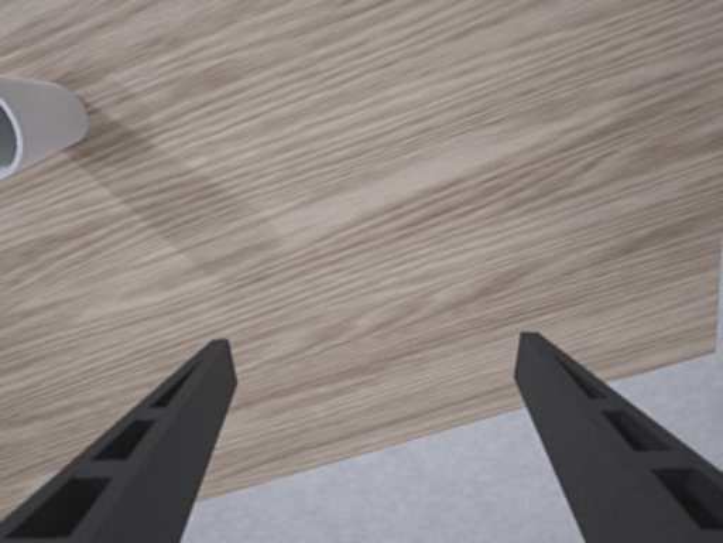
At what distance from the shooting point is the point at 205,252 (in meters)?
0.380

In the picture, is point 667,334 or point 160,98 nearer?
point 160,98

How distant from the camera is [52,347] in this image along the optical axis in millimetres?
420

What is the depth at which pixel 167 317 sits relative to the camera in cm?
41.0

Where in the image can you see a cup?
(36, 122)

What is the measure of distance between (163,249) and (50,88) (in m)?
0.148

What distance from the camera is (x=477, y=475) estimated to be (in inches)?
75.55

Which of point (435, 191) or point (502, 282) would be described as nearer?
point (435, 191)

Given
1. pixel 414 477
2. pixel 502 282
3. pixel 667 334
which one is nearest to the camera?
pixel 502 282

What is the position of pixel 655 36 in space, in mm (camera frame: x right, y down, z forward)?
(234, -187, 316)

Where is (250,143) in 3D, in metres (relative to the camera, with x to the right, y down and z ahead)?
(-0.094, -0.109, 0.338)

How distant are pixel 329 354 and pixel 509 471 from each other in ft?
6.132

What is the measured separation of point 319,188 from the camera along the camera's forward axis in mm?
358

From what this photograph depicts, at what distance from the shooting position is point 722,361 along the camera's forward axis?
1.664 meters

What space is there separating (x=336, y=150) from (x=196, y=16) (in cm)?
14.1

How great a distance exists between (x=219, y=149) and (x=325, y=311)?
18.5cm

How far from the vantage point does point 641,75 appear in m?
0.328

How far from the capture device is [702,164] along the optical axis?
364 mm
